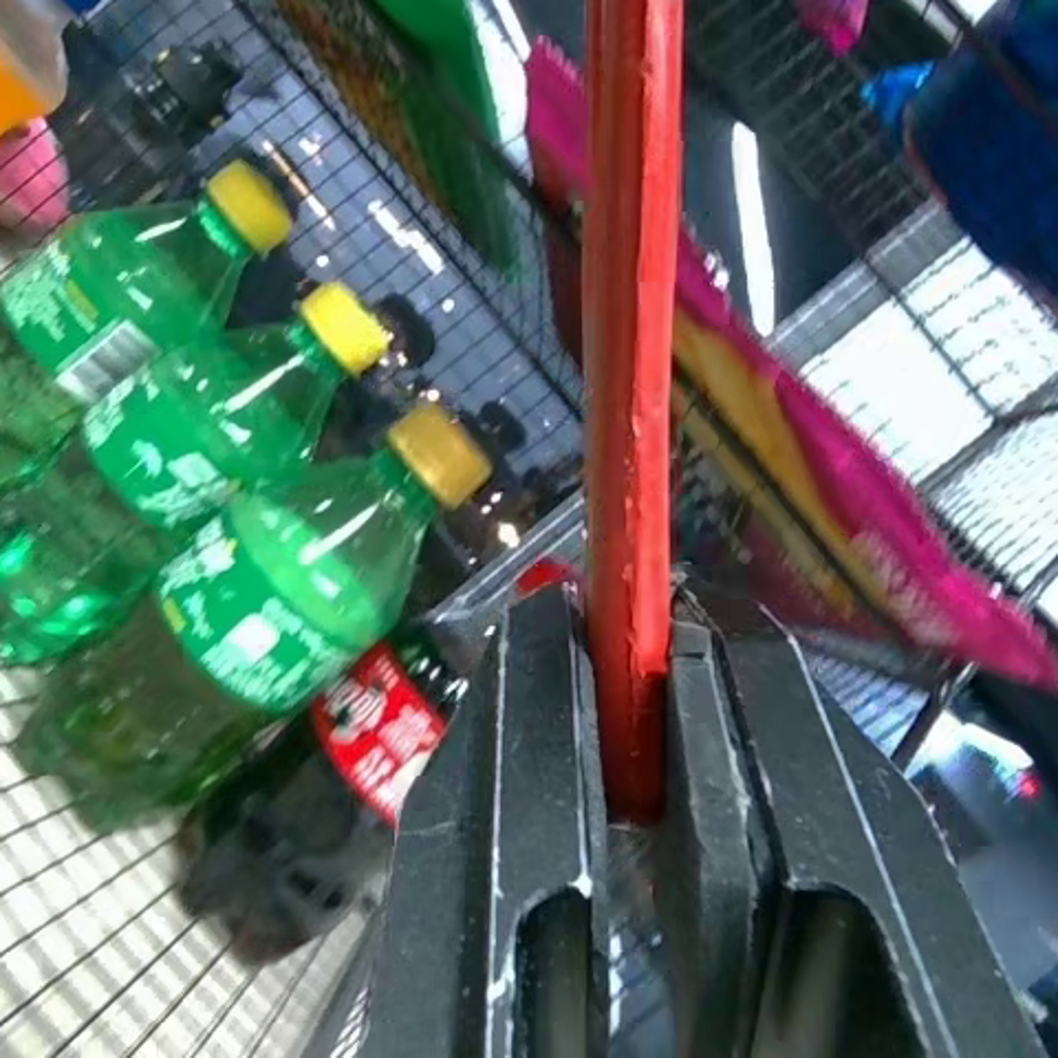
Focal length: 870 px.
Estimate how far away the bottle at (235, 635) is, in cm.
25.0
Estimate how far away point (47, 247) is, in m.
0.274
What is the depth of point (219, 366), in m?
0.266
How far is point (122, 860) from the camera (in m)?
0.257
